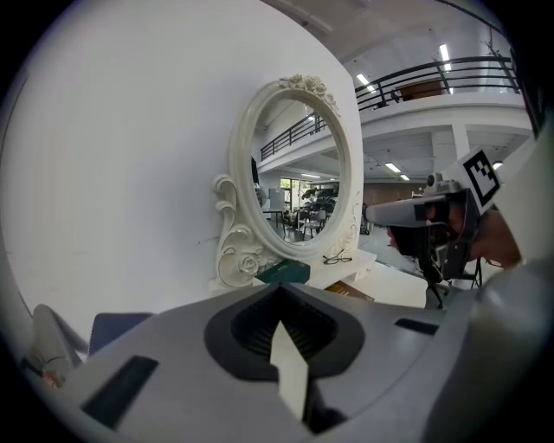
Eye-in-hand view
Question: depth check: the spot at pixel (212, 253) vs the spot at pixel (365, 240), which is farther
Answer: spot at pixel (365, 240)

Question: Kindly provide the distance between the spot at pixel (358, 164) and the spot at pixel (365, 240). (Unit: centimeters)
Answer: 434.3

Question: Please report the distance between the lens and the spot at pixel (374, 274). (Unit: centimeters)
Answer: 53.9

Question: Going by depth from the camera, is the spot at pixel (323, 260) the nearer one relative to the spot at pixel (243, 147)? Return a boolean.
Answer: false

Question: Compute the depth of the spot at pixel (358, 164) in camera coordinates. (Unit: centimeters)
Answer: 60.6

